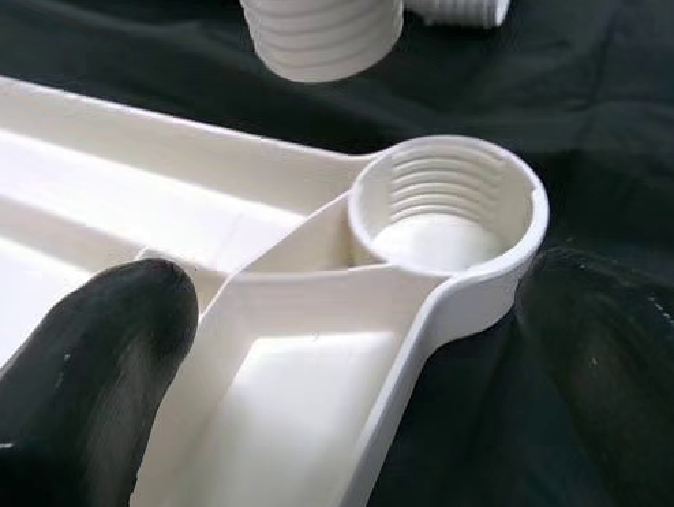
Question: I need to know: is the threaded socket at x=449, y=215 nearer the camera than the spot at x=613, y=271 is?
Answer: Nope

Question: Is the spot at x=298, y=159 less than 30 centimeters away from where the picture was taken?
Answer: Yep

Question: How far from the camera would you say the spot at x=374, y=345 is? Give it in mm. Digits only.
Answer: 171

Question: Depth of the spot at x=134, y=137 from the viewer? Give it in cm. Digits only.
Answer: 24.7

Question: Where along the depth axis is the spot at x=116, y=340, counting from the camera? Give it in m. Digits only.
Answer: 0.069

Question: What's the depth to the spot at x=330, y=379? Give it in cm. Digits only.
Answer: 16.7

